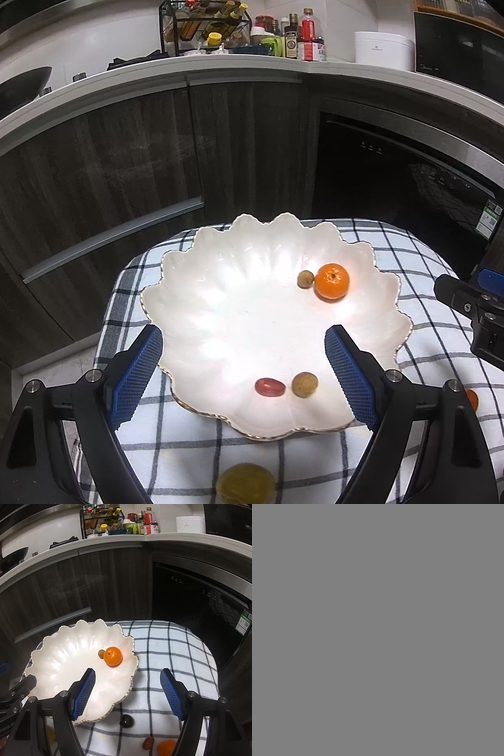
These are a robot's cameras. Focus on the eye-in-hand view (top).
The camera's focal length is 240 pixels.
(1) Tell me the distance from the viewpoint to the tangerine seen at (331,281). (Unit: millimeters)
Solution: 281 millimeters
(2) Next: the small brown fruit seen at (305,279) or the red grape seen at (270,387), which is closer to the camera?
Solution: the red grape
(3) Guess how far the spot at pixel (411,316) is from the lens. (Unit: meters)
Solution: 0.272 meters
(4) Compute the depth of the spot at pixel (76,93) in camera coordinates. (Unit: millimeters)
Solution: 300 millimeters
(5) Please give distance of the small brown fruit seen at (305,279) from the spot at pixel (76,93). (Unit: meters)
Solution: 0.556 meters
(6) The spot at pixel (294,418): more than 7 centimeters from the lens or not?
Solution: yes
